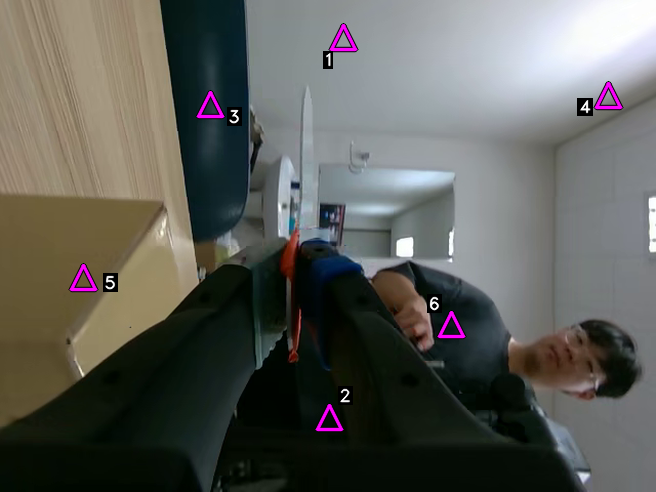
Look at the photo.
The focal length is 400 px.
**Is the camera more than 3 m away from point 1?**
no

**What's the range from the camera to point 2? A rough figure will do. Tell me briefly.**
Somewhere near 0.9 m.

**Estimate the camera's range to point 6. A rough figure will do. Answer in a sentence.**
It's roughly 1.0 m from the lens.

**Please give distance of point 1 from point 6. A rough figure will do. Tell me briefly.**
Somewhere around 1.3 m.

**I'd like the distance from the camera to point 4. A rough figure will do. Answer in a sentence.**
The camera is 2.0 m from point 4.

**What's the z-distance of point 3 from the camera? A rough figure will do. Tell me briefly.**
Roughly 0.5 m.

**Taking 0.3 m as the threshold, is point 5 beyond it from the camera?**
no

